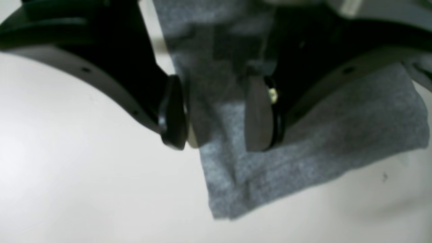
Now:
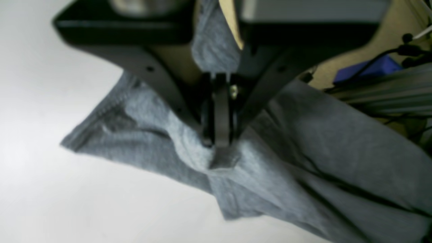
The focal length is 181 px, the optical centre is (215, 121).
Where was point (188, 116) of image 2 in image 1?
on the gripper
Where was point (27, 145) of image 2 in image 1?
out of view
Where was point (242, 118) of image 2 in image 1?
on the gripper
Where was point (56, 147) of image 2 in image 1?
out of view
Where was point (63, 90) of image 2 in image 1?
out of view
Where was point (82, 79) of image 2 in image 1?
out of view
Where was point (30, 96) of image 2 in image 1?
out of view
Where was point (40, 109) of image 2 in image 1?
out of view
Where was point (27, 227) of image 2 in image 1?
out of view
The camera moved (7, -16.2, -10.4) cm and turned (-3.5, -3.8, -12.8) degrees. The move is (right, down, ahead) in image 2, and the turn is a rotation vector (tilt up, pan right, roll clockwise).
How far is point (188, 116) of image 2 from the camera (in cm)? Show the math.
Match in image 1: it moves with the camera, so can't triangulate
Estimated depth ≈ 9.1 cm
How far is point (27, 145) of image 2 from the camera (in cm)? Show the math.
Match in image 1: out of view, so can't triangulate
Estimated depth ≈ 20.5 cm
